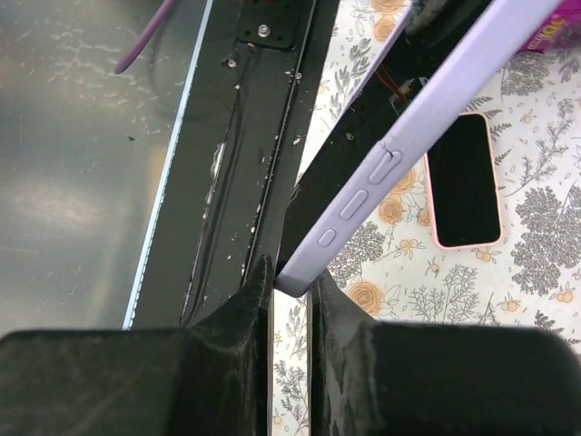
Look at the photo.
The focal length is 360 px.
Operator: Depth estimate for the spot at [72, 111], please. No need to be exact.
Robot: ~45cm
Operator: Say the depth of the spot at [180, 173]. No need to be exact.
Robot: ~43cm
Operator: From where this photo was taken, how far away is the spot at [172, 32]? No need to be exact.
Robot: ~44cm
